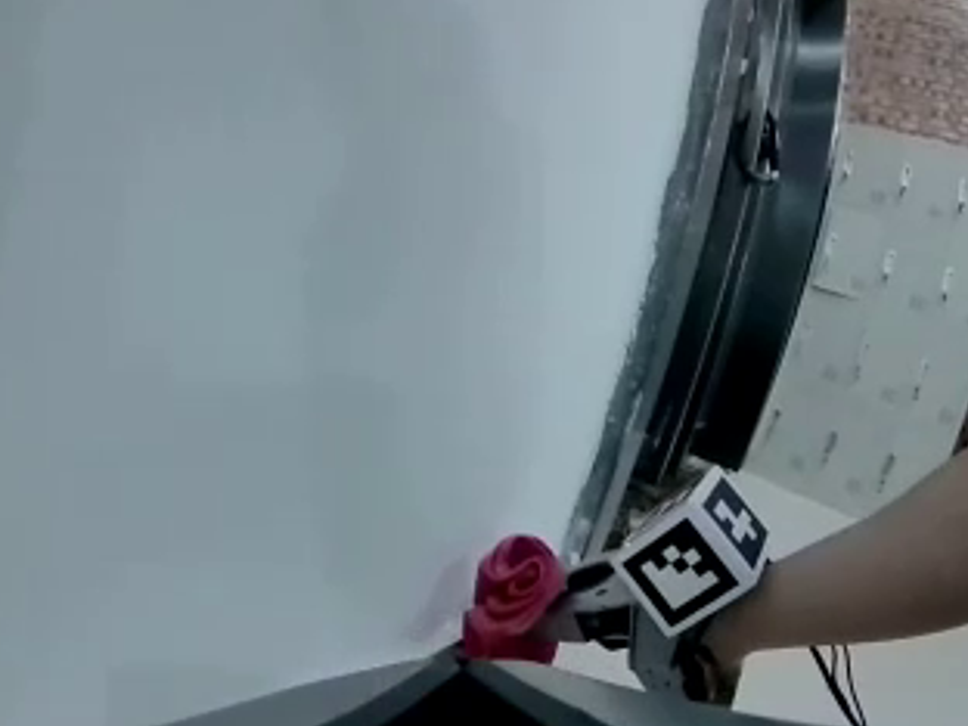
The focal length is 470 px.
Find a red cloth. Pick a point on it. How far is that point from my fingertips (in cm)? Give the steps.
Where the fingertips would meet: pixel (497, 621), depth ≈ 11.0 cm
Red cloth: pixel (522, 581), depth ≈ 34.4 cm
Forward = object depth - fingertip depth = 34.4 - 11.0 = 23.4 cm
Right of the fingertips ≈ 3.6 cm
Down from the fingertips ≈ 8.1 cm
Total distance = sqrt(forward^2 + right^2 + down^2) = sqrt(23.4^2 + 3.6^2 + 8.1^2) = 25.0 cm
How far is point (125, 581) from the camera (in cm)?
17.6
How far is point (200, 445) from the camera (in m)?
0.185
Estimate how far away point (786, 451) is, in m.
1.797
